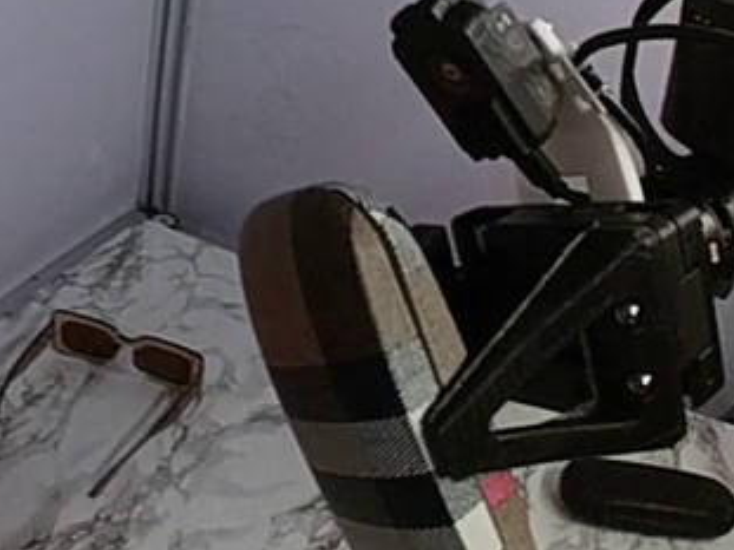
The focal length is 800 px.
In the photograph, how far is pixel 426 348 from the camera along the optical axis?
196mm

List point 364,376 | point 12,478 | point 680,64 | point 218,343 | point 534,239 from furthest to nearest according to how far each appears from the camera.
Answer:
point 218,343
point 12,478
point 680,64
point 534,239
point 364,376

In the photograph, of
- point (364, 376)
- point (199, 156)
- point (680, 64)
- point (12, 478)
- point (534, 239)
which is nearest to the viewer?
point (364, 376)

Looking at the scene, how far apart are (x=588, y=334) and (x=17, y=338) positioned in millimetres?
605

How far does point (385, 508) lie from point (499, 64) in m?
0.128

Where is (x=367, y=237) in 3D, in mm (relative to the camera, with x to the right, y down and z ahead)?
(0, -9, 190)

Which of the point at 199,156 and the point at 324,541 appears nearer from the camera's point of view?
the point at 324,541

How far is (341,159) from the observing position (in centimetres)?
86.2

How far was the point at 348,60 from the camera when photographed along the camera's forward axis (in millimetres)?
809

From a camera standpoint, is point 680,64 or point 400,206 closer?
point 680,64

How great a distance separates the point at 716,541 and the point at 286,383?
548 mm

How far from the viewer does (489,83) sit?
0.227 metres

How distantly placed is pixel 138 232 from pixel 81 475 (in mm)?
367

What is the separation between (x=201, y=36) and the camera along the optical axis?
86.3 cm

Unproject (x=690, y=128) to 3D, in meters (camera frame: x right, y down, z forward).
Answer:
(0.119, -0.052, 0.273)

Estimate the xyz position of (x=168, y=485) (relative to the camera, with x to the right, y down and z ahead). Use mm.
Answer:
(-150, 161, 583)

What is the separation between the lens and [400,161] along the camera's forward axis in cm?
83.7

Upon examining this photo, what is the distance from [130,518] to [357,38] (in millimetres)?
513

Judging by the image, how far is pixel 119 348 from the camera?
0.670 metres

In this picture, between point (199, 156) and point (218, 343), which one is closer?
point (218, 343)

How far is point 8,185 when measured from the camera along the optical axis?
70.7 cm

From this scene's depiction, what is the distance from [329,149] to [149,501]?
0.443 m

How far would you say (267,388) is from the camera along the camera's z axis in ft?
2.300
